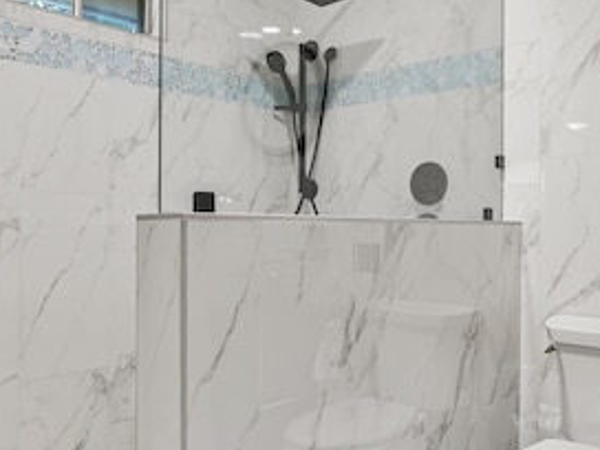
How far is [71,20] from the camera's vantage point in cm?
248

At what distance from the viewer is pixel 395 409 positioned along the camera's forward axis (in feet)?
6.11

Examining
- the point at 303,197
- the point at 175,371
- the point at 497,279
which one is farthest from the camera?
the point at 497,279

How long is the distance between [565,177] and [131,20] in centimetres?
177

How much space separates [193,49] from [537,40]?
1399 mm

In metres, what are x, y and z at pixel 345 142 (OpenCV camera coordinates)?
(0.13, -0.23, 1.78)

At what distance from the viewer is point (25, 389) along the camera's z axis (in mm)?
2365

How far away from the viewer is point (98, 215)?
2.55 metres

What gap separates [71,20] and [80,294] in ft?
3.30

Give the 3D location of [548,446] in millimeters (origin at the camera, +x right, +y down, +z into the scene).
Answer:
(741, 659, 1906)

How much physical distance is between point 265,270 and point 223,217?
0.17 m

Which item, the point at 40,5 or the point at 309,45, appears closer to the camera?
the point at 309,45

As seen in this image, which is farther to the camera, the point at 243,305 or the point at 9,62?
the point at 9,62

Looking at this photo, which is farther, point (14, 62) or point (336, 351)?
point (14, 62)

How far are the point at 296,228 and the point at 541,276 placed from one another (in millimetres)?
1146

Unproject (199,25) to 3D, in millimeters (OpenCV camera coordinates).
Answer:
(-224, -456, 1521)

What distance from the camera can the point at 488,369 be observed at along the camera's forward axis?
2.22 m

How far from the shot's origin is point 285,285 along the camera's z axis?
1577mm

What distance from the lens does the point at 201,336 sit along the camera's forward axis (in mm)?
1413

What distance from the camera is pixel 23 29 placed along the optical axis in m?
2.36

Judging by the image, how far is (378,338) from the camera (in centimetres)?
182

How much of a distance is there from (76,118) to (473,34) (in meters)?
1.47

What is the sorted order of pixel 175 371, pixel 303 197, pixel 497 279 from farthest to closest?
pixel 497 279
pixel 303 197
pixel 175 371
